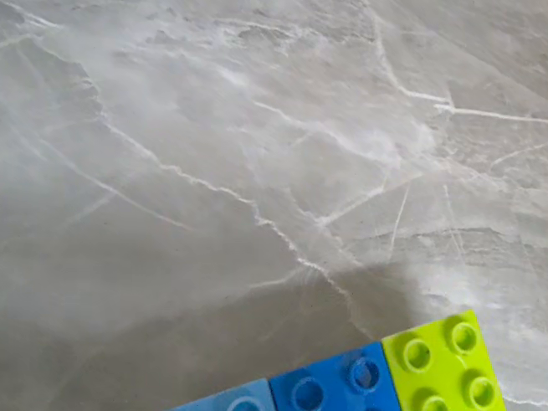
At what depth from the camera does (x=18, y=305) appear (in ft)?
0.631

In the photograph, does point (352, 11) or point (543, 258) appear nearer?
point (543, 258)

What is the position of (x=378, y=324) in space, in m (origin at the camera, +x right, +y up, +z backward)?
(0.037, -0.040, -0.200)

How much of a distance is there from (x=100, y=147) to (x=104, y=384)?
0.070 m

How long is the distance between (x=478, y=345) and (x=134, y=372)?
103 millimetres

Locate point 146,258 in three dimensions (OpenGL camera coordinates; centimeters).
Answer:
(-3.6, -1.6, -20.0)

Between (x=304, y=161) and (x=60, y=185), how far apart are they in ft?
0.245

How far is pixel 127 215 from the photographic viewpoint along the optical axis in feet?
0.670

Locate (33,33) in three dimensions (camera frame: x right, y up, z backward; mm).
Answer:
(-71, 50, -221)

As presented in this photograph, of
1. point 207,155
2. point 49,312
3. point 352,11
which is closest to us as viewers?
point 49,312

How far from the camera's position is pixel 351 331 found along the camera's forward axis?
0.198 meters

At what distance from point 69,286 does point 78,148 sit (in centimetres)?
4.2

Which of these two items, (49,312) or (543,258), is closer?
(49,312)

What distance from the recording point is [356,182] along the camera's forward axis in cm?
21.7

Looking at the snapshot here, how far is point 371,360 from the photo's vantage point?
0.154 meters

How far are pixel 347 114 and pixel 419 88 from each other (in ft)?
0.115

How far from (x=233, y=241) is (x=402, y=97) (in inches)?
3.46

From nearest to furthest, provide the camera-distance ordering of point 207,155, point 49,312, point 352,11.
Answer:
point 49,312 < point 207,155 < point 352,11

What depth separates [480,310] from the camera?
20.5 centimetres

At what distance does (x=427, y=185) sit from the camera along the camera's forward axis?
0.221 metres

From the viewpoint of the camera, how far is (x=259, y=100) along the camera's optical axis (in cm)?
22.3

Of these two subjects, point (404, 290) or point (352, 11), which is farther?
point (352, 11)

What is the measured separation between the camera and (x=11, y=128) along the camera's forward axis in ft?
0.687
